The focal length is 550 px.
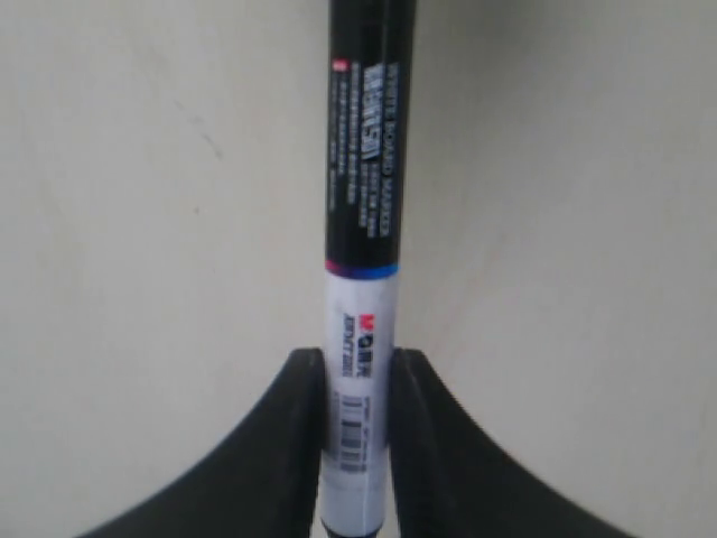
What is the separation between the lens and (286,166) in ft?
0.53

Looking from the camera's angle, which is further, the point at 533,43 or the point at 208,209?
the point at 208,209

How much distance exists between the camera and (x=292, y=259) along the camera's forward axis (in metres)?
0.18

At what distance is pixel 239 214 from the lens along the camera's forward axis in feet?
0.58

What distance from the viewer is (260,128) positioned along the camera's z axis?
0.16 meters

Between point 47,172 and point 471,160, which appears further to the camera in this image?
point 47,172

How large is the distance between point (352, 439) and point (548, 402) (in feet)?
0.29

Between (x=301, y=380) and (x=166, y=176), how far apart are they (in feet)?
0.35

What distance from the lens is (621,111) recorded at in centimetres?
12.5

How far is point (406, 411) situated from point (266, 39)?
0.10 meters

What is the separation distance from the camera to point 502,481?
0.07m

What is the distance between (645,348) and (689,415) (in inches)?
1.00

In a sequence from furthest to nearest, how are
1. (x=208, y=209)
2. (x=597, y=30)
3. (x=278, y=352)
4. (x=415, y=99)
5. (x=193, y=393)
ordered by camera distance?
1. (x=193, y=393)
2. (x=278, y=352)
3. (x=208, y=209)
4. (x=415, y=99)
5. (x=597, y=30)

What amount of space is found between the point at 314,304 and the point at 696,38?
0.13 meters

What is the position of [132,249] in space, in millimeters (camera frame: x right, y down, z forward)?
(-81, 2, 200)

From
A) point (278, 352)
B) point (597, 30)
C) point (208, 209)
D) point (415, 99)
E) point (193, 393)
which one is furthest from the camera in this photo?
point (193, 393)

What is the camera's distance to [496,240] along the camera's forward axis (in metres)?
0.15

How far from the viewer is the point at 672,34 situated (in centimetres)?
11.4

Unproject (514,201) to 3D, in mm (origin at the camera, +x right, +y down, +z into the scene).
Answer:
(41, -11, 143)

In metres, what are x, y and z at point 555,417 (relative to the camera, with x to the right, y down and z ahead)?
(0.062, 0.054, 0.174)

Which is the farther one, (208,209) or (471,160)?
(208,209)

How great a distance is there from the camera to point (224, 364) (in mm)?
215

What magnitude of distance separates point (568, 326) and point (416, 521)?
9.3cm
